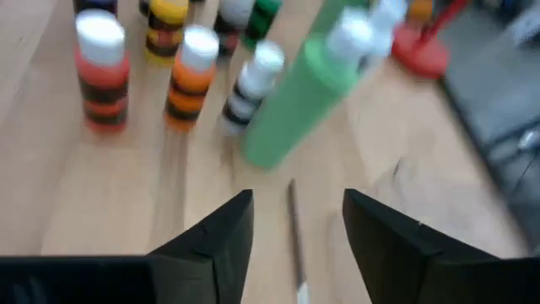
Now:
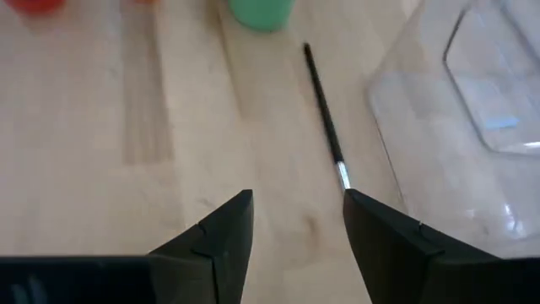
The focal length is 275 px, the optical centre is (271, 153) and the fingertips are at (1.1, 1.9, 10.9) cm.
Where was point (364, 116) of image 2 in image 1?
[324, 248]
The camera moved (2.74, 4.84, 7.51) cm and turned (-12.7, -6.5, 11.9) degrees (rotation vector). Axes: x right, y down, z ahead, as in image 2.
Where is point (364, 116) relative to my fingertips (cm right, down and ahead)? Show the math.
Same point in image 1: (324, 248)
Lens distortion: small
Corrected for the turn = (324, 248) rotated by (12.7, 6.5, -11.9) degrees = (366, 170)
Parallax in y = 170 - 116 = 54 px
Pixels from centre = 170 - 153 = 17 px
Depth = (focal length × move down - pixels from centre × move ahead) / parallax = (275 × 4.84 - 17 × 7.51) / 54 = (1331 - 127.67) / 54 = 1203.33 / 54 = 22.3 cm
Right of the camera = (x - centre x) × depth / focal length = (364 - 271) × 22.3 / 275 = 7.5 cm
Down from the camera = (y - centre y) × depth / focal length = (116 - 153) × 22.3 / 275 = -3.0 cm
Offset = (right, down, depth) - fingertips = (7.5, -3.0, 22.3) - (1.1, 1.9, 10.9) = (6.4, -4.9, 11.4) cm
Between the fingers? no
